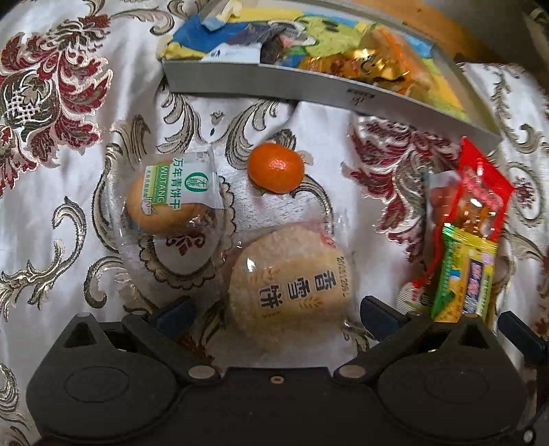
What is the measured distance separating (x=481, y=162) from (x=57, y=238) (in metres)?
0.33

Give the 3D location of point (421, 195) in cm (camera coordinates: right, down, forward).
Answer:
(12.0, -3.4, 18.8)

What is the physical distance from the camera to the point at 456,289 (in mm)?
148

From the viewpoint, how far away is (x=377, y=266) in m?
0.18

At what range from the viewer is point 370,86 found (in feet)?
0.55

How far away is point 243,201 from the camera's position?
15.7 centimetres

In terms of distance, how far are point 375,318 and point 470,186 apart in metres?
0.15

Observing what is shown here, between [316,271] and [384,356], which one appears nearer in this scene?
[384,356]

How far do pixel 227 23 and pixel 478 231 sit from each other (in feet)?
1.20

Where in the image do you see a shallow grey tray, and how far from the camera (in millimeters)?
(309, 91), 186 millimeters

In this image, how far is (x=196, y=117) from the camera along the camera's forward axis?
0.662 feet

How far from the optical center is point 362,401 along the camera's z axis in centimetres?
4.9

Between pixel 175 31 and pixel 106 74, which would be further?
pixel 175 31

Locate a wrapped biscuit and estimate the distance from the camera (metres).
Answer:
[172,196], 0.135 metres

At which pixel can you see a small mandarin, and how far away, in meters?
(276, 168), 0.151 meters

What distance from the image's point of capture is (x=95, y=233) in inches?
5.41

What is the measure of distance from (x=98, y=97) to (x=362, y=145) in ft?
0.71

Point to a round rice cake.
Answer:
(290, 280)

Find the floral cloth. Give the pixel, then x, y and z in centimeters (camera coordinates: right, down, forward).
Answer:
[69, 192], at (-14.1, -3.0, 13.0)

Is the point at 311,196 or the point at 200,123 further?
the point at 200,123

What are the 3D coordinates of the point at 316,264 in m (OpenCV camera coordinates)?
(0.022, 0.016, 0.140)

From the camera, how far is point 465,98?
238mm
